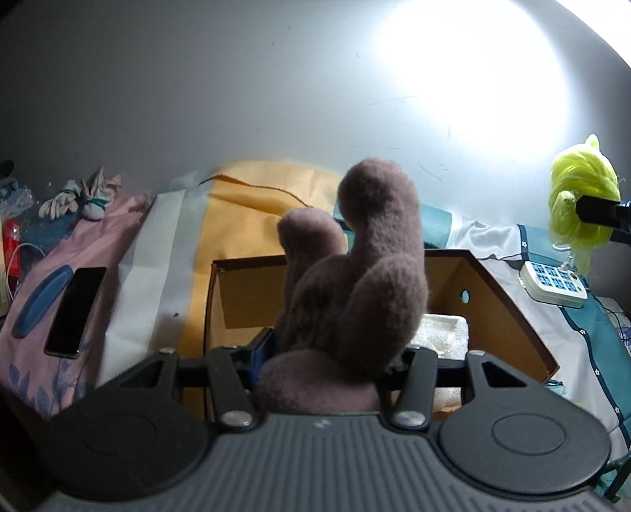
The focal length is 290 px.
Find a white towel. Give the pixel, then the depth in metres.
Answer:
(442,335), 0.316 metres

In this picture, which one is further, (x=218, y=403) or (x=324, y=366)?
(x=324, y=366)

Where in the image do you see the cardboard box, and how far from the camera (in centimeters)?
(509, 311), 29.4 centimeters

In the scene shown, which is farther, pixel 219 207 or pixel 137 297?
pixel 219 207

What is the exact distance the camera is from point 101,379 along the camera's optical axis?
0.734 ft

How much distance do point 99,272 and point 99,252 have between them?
64mm

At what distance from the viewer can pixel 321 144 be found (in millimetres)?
505

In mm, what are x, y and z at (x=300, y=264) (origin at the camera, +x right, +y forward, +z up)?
(-11, 124, -1)

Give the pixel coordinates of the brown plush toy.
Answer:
(355, 292)

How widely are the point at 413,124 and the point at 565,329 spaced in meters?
0.485

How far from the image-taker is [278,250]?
458 millimetres

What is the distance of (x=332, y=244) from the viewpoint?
123mm

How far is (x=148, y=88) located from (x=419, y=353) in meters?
0.613

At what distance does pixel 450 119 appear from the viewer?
0.468 meters

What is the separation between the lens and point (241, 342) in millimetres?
336

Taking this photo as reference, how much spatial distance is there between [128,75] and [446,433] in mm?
672

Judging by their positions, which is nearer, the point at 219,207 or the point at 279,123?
the point at 219,207

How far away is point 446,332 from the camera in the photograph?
319mm

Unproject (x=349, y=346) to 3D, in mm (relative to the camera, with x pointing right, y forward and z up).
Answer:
(8, 92, -27)

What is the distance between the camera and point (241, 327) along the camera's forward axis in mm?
352
